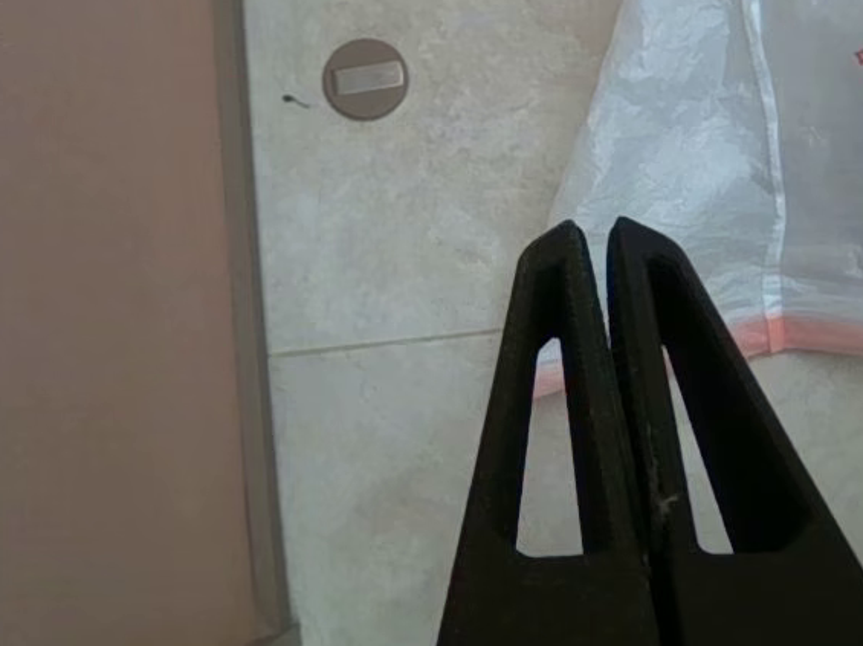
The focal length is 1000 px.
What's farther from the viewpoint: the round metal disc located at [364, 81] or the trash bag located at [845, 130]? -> round metal disc
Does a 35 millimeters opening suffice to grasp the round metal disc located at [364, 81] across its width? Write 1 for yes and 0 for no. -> 0
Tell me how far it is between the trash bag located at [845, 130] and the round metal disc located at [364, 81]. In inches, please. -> 12.7
